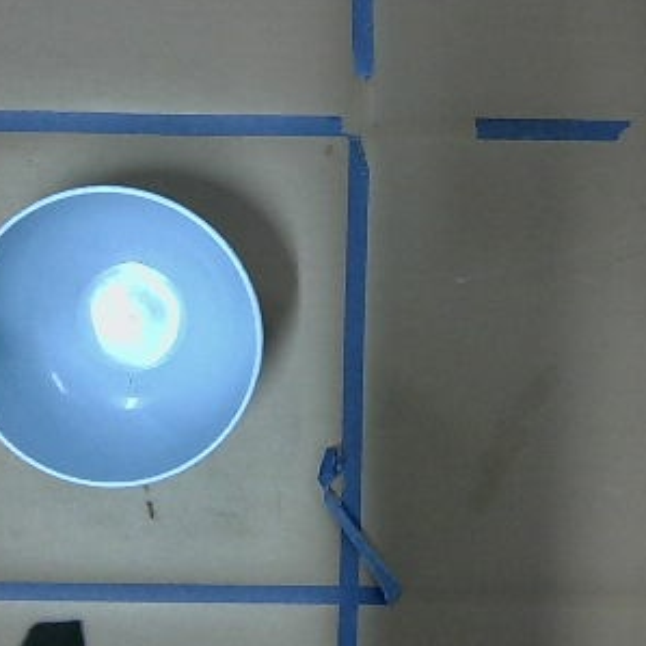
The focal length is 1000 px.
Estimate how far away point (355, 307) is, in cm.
49.6
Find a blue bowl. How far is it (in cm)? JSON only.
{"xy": [106, 320], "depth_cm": 49.5}
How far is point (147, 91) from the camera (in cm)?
48.1
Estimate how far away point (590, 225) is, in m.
0.487
